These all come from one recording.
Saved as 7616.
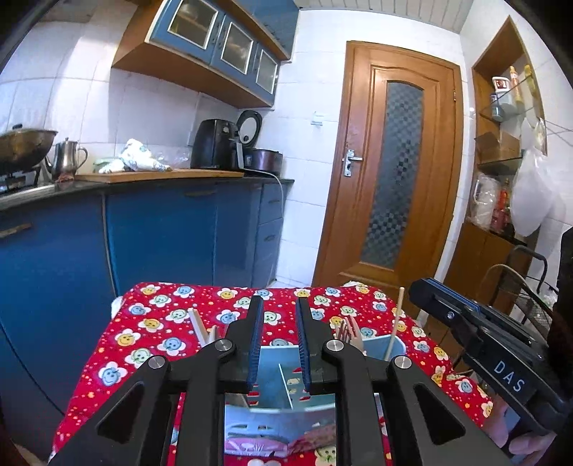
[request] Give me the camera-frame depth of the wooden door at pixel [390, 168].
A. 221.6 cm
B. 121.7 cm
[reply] B. 121.7 cm
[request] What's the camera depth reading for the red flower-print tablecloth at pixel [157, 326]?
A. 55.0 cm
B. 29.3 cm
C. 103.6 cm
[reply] B. 29.3 cm
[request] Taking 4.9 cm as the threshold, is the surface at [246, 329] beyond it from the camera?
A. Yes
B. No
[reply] A. Yes
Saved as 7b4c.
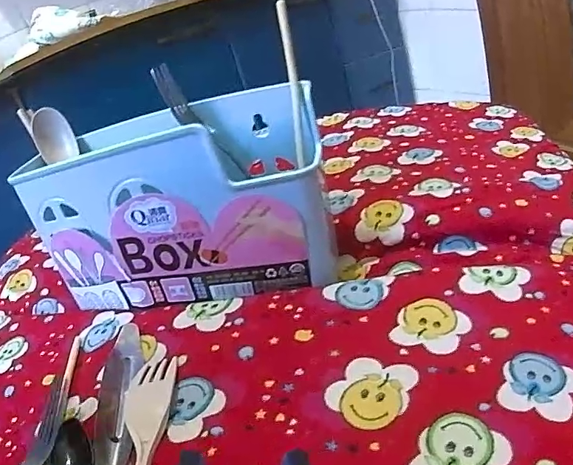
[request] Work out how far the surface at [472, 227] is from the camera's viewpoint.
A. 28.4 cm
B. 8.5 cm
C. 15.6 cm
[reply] A. 28.4 cm
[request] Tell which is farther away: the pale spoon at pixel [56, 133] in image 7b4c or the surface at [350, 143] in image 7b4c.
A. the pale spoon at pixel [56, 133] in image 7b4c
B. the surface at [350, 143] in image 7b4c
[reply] B. the surface at [350, 143] in image 7b4c
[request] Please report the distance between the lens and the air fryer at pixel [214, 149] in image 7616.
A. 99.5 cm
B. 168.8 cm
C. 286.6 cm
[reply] A. 99.5 cm
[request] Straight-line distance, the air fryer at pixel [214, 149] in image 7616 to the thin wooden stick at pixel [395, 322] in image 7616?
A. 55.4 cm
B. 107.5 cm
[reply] B. 107.5 cm
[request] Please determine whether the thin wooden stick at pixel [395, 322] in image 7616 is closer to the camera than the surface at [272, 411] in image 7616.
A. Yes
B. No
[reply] B. No
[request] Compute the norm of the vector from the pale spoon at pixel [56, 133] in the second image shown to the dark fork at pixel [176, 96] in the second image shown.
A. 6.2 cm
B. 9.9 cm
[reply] B. 9.9 cm
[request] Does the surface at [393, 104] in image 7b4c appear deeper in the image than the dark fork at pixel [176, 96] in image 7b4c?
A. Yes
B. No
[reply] A. Yes
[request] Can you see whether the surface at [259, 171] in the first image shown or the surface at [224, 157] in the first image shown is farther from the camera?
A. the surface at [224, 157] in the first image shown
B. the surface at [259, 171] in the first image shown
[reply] B. the surface at [259, 171] in the first image shown
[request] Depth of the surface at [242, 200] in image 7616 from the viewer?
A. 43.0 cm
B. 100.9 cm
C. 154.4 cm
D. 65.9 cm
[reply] B. 100.9 cm
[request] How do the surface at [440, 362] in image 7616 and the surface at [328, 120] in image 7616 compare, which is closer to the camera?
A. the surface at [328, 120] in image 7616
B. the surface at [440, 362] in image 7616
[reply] B. the surface at [440, 362] in image 7616
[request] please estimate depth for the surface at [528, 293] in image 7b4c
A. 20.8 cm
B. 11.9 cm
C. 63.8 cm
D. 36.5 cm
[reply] A. 20.8 cm
